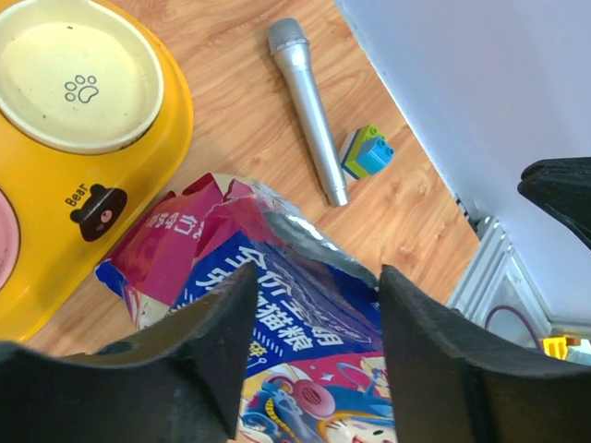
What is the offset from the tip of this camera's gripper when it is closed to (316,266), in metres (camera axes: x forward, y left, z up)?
(0.035, -0.001, -0.002)

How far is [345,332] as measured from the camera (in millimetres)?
215

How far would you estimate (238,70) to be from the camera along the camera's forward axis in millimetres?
476

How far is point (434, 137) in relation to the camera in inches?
27.53

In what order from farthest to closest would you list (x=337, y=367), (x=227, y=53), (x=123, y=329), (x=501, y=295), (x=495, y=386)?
(x=501, y=295) → (x=227, y=53) → (x=123, y=329) → (x=337, y=367) → (x=495, y=386)

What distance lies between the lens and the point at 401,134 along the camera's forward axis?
0.61 m

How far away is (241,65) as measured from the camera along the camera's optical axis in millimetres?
478

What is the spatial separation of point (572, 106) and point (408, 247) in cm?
29.9

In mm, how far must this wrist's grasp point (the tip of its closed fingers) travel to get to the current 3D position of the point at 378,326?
69

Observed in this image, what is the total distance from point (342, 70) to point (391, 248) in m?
0.27

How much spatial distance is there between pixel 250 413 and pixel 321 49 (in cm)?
45.9

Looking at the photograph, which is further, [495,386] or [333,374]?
[333,374]

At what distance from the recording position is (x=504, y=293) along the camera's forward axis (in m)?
0.72

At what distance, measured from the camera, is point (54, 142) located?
321 millimetres

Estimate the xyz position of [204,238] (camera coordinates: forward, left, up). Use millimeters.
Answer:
(211, 47, -9)

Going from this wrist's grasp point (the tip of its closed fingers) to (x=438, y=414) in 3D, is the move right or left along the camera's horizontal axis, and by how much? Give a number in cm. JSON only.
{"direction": "right", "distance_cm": 1.8}

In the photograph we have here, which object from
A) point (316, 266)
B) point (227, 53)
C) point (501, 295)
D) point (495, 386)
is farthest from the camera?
point (501, 295)

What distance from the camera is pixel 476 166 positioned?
688 millimetres

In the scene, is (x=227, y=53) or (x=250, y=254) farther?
(x=227, y=53)

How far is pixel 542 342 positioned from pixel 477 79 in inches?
20.69

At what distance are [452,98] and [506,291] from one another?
0.38m

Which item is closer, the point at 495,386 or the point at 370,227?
the point at 495,386

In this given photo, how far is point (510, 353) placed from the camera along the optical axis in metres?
0.07

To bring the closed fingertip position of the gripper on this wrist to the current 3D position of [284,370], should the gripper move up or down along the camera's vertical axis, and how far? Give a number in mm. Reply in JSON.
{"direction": "down", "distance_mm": 82}

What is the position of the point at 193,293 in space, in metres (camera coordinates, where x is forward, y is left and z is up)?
(0.226, 0.056, -0.040)

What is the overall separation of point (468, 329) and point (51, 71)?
388 mm

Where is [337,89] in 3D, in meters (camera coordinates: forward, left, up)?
(0.555, -0.059, 0.183)
